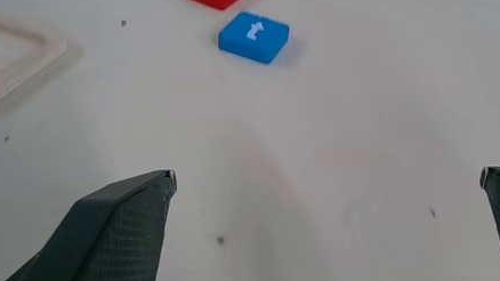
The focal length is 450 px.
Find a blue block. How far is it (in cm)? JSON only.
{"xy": [252, 37], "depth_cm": 24.8}
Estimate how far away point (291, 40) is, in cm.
26.9
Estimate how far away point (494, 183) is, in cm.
9.9
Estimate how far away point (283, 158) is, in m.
0.202
